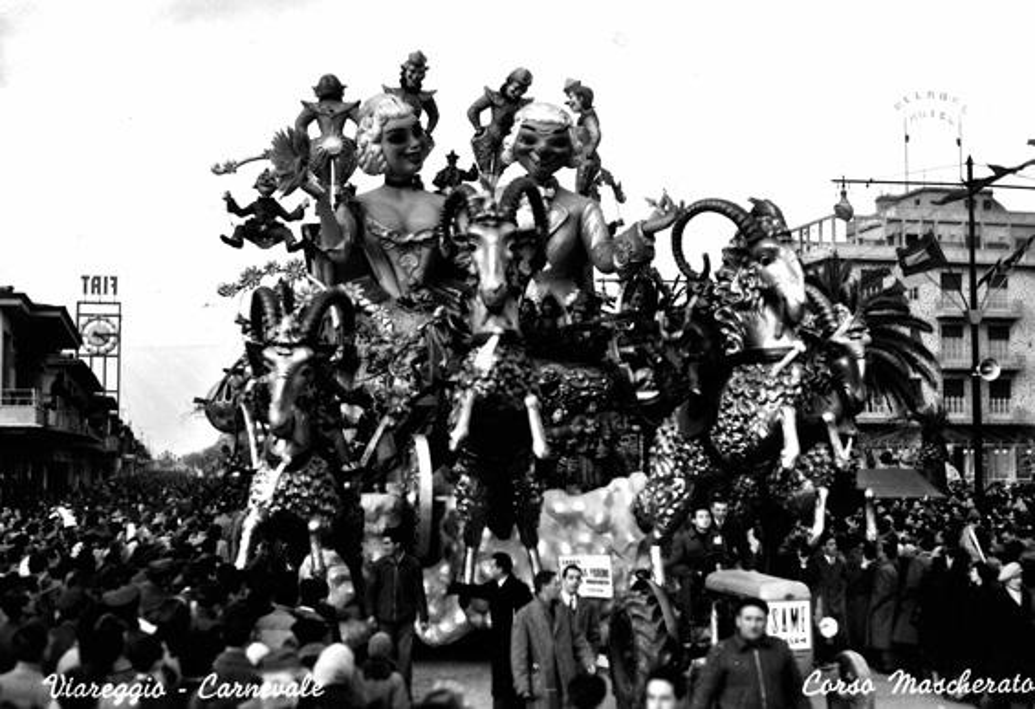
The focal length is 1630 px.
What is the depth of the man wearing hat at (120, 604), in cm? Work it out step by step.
Endpoints: (130, 584), (130, 629)
Actual span ≈ 23.8 cm
Span in pixels = 629 - 584 = 45 px
Depth = focal length * actual span / span in pixels = 1630 * 23.8 / 45 = 862.1 cm
